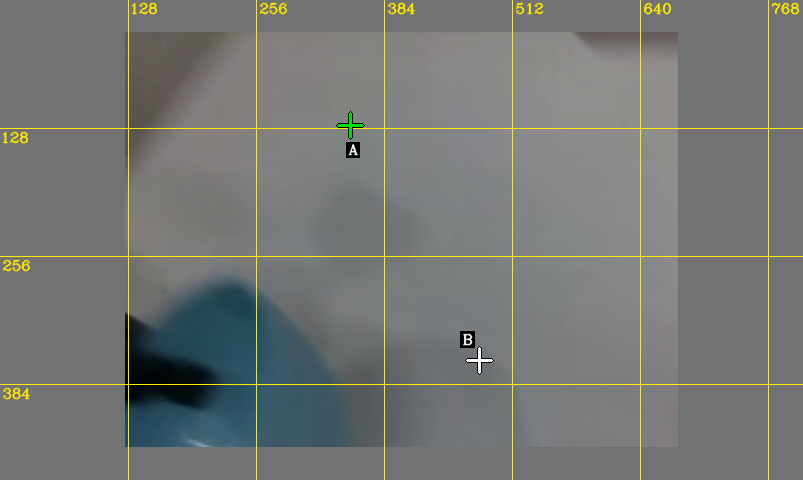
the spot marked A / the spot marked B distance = 26.2 centimetres
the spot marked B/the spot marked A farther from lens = the spot marked A
